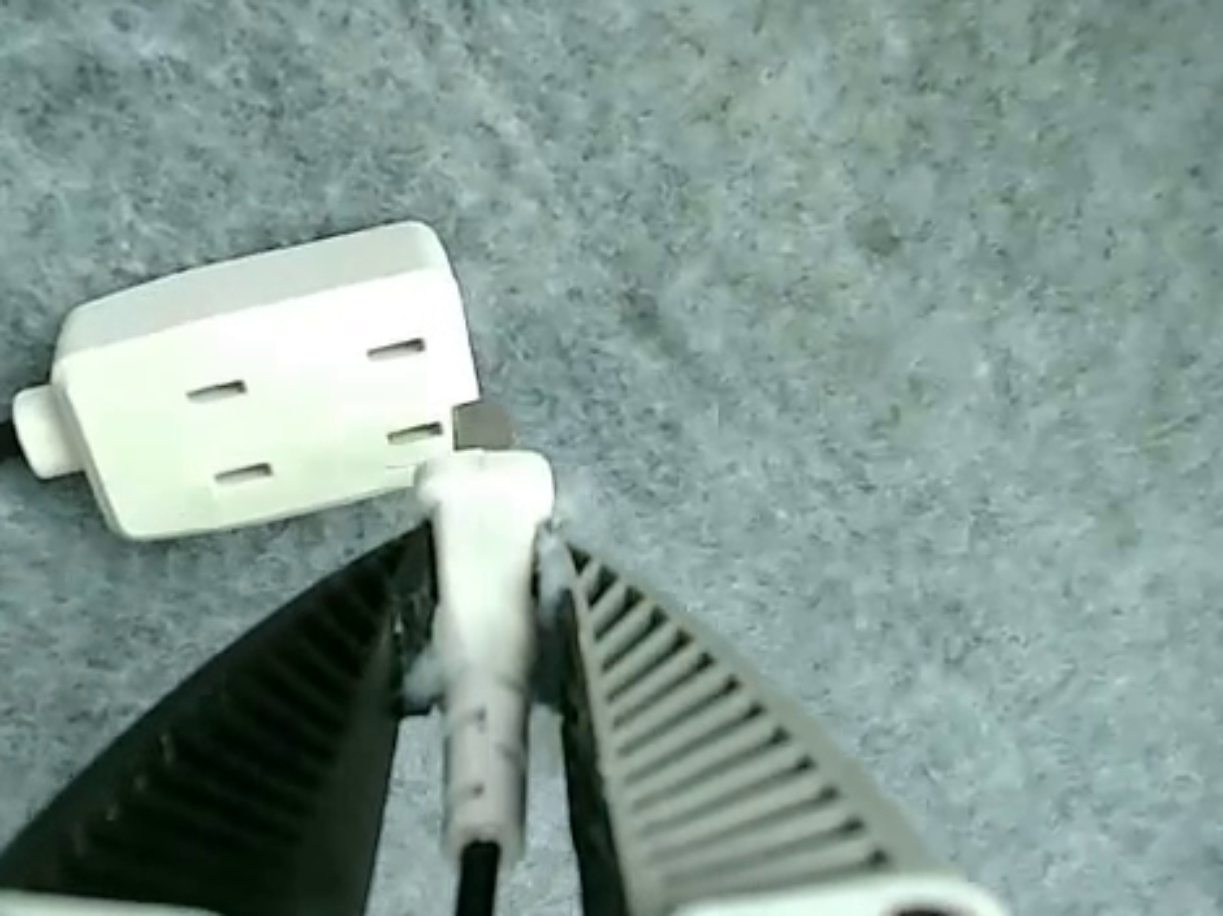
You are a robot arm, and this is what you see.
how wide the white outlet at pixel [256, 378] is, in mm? 34 millimeters
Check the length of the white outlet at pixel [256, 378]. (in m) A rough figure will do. 0.06 meters
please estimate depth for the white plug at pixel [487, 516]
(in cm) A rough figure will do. 13 centimeters
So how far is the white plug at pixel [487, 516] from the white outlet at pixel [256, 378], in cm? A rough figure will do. 3 centimeters
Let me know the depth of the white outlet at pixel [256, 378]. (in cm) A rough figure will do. 14 centimeters
